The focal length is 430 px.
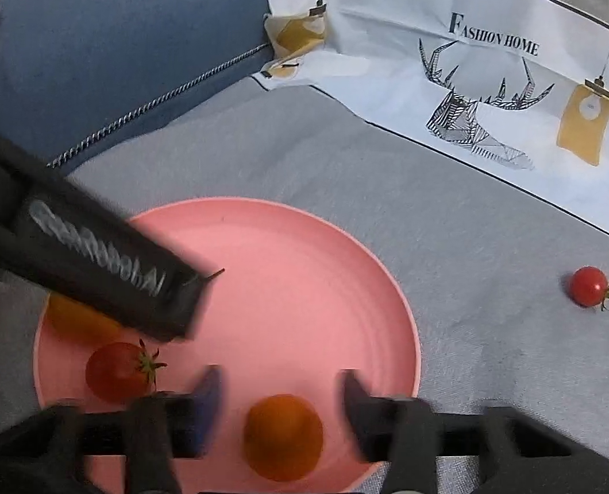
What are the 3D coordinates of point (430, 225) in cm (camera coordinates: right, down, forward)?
(9.9, -1.8, 32.8)

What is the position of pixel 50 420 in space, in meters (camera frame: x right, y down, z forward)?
(-0.053, 0.036, 0.073)

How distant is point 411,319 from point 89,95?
0.280 meters

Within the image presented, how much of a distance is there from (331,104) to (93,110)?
9.49 inches

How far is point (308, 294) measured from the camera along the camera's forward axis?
0.832ft

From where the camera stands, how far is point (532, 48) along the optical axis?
0.427 m

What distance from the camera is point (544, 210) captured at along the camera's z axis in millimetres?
362

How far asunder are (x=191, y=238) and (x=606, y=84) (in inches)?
20.24

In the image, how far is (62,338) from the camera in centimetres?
19.9

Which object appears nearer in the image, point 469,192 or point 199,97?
point 469,192

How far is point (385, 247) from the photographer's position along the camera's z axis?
12.01 inches

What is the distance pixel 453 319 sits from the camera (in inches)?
10.35

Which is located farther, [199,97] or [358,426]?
[199,97]

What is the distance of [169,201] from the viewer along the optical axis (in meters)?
0.296

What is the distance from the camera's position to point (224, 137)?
36.2 cm

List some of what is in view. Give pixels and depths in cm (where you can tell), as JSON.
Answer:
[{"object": "red cherry tomato", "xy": [588, 286], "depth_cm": 27.7}, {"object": "blurred orange", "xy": [284, 438]}, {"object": "printed cloth", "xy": [545, 82], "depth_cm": 44.3}]

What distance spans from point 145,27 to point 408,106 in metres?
0.292

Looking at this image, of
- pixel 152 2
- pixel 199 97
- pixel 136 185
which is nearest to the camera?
pixel 136 185
